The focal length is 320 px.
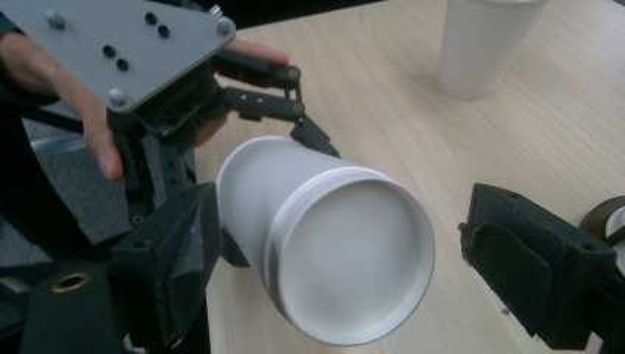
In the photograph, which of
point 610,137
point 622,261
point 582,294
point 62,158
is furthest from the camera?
point 62,158

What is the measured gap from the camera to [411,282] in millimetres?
119

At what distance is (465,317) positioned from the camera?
212 mm

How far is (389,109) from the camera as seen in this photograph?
340mm

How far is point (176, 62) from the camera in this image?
142mm

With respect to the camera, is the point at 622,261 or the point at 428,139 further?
the point at 428,139

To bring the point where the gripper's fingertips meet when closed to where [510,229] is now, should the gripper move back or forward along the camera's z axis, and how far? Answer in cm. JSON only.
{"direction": "back", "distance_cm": 3.4}

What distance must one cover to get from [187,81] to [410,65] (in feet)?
0.985

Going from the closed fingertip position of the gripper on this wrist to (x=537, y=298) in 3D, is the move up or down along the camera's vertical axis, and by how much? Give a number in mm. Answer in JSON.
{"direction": "down", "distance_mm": 20}

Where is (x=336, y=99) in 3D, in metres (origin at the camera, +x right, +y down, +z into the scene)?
(0.027, -0.085, 0.354)

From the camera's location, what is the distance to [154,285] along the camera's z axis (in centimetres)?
6.1

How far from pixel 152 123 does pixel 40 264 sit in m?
0.302

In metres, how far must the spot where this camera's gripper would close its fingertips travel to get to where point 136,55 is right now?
0.105

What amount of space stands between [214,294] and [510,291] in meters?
0.200

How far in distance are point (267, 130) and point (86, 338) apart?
291 millimetres

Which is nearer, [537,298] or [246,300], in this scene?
[537,298]

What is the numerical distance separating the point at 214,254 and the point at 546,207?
276mm

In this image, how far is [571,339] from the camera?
66 mm

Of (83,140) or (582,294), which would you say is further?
(83,140)

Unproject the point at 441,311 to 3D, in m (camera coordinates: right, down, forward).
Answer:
(0.087, 0.091, 0.215)

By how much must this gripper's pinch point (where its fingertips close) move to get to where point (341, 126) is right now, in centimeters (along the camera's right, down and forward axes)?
(2.1, -5.8, 21.6)

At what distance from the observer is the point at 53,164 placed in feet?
3.483

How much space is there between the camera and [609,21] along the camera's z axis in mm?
429

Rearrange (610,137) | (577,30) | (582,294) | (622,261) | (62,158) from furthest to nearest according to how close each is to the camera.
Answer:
1. (62,158)
2. (577,30)
3. (610,137)
4. (622,261)
5. (582,294)

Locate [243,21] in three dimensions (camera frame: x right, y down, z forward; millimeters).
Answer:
(-104, -238, 489)

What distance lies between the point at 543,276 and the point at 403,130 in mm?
265

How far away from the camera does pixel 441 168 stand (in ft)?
0.948
